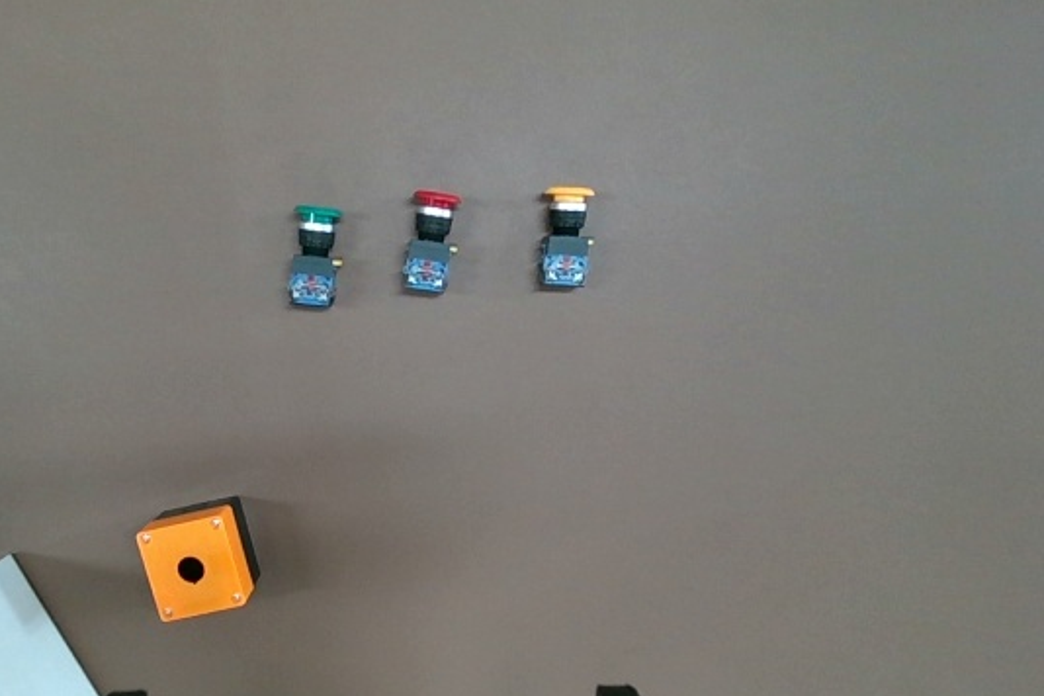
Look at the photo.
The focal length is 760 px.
Determine whether the orange box is narrower than 0.18 m. Return a boolean. True
